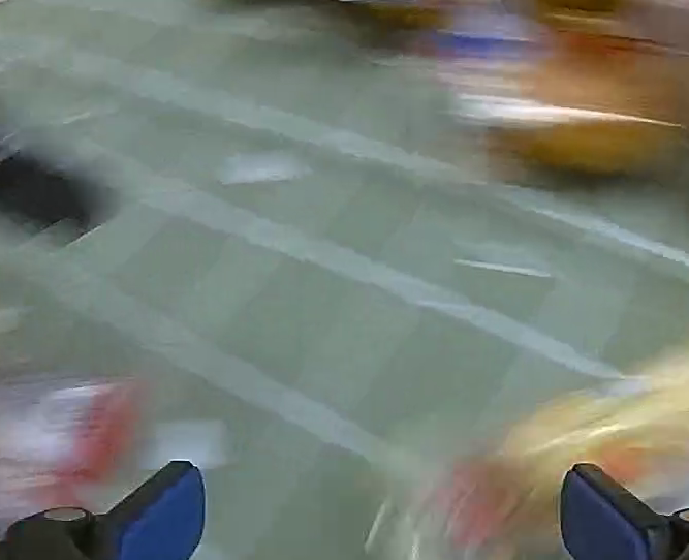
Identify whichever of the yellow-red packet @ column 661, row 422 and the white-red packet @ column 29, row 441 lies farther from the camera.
The white-red packet
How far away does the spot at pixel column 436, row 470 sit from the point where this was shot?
193mm
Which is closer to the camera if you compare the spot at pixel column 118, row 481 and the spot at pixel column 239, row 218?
The spot at pixel column 118, row 481
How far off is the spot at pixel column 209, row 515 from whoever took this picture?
198mm
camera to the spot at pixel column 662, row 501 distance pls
175mm
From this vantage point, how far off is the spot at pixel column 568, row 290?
218mm
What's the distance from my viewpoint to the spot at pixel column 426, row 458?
196mm
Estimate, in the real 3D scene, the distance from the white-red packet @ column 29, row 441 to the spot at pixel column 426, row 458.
123mm
